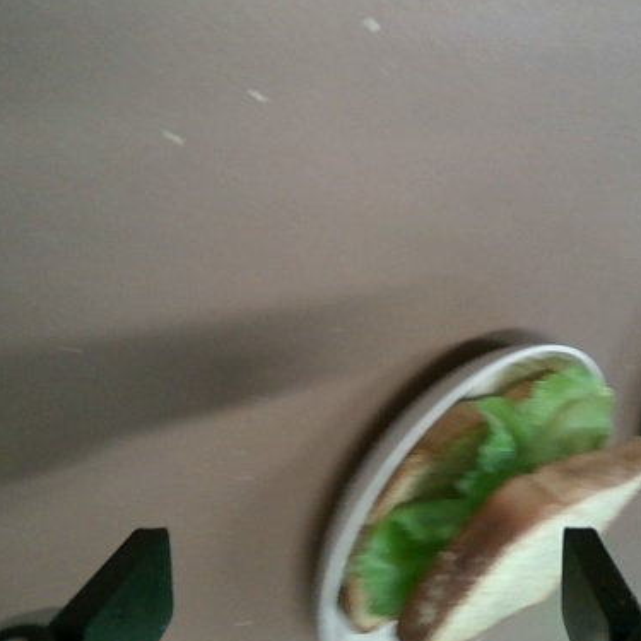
[INFO] gripper-frame up/down to the slice at pixel (498, 570) (cm; positive means up): -5.1
[INFO] L/R of the slice at pixel (498, 570) w.r.t. gripper: right
[INFO] the lettuce at pixel (563, 421) side relative to gripper (left/right): right
[INFO] fingertip plane to the slice at pixel (498, 570) (cm): 8.2
[INFO] end effector approach offset of the lettuce at pixel (563, 421) (cm): 17.7
